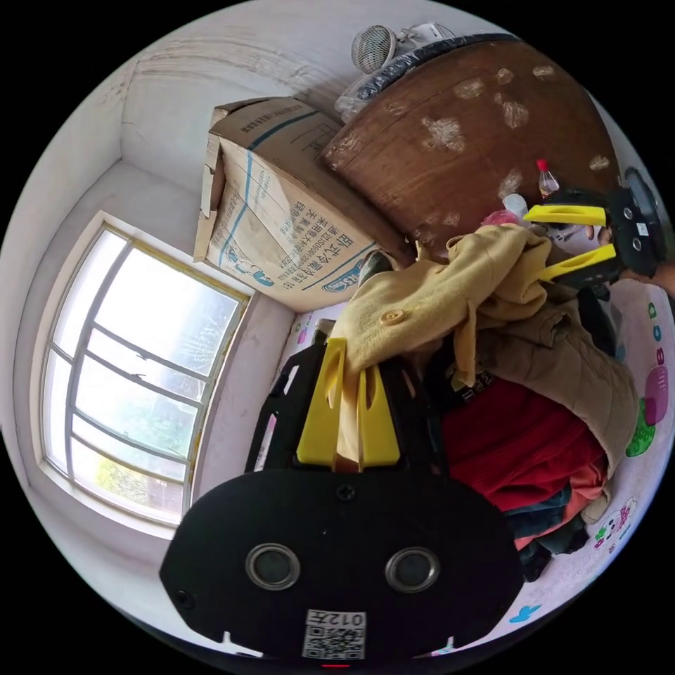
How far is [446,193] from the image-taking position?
0.446m

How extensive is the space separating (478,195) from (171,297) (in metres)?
1.943

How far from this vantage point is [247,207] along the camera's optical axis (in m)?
0.688

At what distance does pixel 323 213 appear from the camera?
1.824ft

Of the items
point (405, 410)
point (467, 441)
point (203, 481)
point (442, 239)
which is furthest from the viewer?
point (203, 481)

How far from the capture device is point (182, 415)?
1206mm

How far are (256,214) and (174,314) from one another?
115.4 cm

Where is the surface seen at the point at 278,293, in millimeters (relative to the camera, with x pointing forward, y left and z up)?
(1264, 426, 323)

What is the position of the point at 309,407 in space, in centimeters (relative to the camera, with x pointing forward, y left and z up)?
(7.9, 1.4, -2.7)

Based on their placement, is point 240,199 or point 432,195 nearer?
point 432,195

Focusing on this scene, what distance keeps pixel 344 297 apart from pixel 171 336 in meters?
1.362

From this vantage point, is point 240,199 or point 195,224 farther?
point 195,224

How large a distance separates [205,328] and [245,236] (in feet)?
3.111

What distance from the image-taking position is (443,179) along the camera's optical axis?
409mm

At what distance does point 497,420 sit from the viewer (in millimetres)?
179

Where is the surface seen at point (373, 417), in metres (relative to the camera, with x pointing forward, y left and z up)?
(0.077, -0.013, -0.031)

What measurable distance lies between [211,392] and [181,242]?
3.863 feet

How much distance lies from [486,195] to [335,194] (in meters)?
0.470

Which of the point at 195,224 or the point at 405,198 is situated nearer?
the point at 405,198

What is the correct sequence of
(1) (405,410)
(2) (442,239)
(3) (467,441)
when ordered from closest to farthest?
(1) (405,410), (3) (467,441), (2) (442,239)

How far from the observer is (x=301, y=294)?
1.149m

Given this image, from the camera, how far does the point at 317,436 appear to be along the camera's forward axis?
69mm

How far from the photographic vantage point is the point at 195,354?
1.327 m
